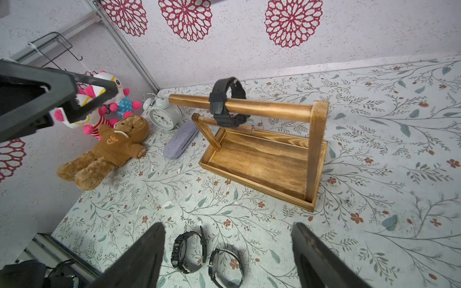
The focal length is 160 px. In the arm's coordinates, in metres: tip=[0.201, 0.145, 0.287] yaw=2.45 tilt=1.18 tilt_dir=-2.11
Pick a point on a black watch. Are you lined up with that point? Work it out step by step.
Black watch: pixel (228, 121)
Where the gripper would land, going straight down: (280, 268)
Offset right in the picture ≈ -0.024 m
Offset up in the picture ≈ 0.151 m
Picture right, in the arm's axes = (cos(yaw), sin(yaw)) = (cos(2.45), sin(2.45)) = (-0.770, 0.638)
Picture up, in the arm's axes = (-sin(yaw), cos(yaw)) = (-0.638, -0.770)
Move = offset right × picture right + offset up × picture up = -0.024 × (-0.770, 0.638) + 0.151 × (-0.638, -0.770) = (-0.078, -0.132) m
Target = tip + move = (0.201, 0.145) + (-0.078, -0.132) = (0.123, 0.013) m
Length of the move = √((-0.078)² + (-0.132)²) = 0.153 m
Lined up (within 0.02 m)? 0.153 ≥ 0.02, so no
